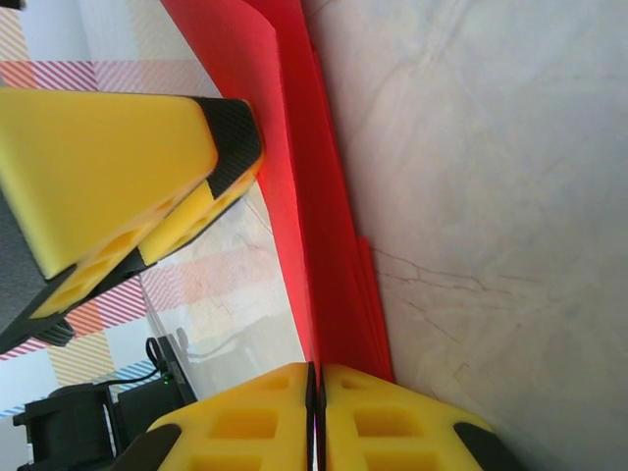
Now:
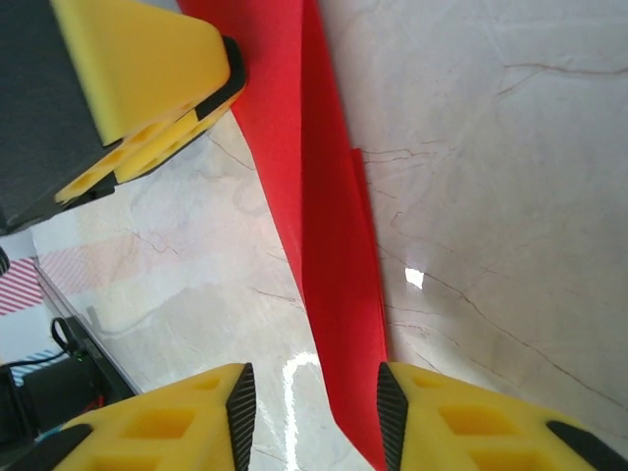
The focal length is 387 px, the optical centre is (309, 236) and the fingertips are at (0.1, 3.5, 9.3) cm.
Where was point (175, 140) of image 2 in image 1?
[199, 217]
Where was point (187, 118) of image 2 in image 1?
[196, 200]
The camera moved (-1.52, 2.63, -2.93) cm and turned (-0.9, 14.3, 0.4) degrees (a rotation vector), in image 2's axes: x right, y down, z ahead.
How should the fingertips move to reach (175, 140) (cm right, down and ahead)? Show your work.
Same point in image 1: (199, 217)
Lens distortion: small
With the camera's turn undone = (199, 217) rotated by (0.9, -14.3, -0.4) degrees = (84, 210)
Disparity in x = 84 - 175 = -91 px
Pixels from centre = 84 - 309 = -225 px
Depth = (focal length * move right - pixels from centre * move ahead) / disparity = (387 * (-1.52) - (-225) * (-2.93)) / (-91) = (-588.24 - 659.25) / (-91) = -1247.49 / (-91) = 13.7 cm
Right of the camera = (x - centre x) * depth / focal length = (175 - 309) * 13.7 / 387 = -4.7 cm
Down from the camera = (y - centre y) * depth / focal length = (140 - 236) * 13.7 / 387 = -3.4 cm
From the fingertips = (right, down, depth) - fingertips = (-4.7, -3.4, 13.7) - (0.1, 3.5, 9.3) = (-4.8, -6.9, 4.4) cm
Between the fingers? no
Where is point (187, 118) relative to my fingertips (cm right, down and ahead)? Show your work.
Same point in image 1: (196, 200)
Lens distortion: small
With the camera's turn undone = (196, 200) rotated by (0.9, -14.3, -0.4) degrees = (80, 191)
Disparity in x = 80 - 187 = -107 px
Pixels from centre = 80 - 309 = -229 px
Depth = (focal length * move right - pixels from centre * move ahead) / disparity = (387 * (-1.52) - (-229) * (-2.93)) / (-107) = (-588.24 - 670.97) / (-107) = -1259.21 / (-107) = 11.8 cm
Right of the camera = (x - centre x) * depth / focal length = (187 - 309) * 11.8 / 387 = -3.7 cm
Down from the camera = (y - centre y) * depth / focal length = (118 - 236) * 11.8 / 387 = -3.6 cm
From the fingertips = (right, down, depth) - fingertips = (-3.7, -3.6, 11.8) - (0.1, 3.5, 9.3) = (-3.8, -7.1, 2.5) cm
Between the fingers? no
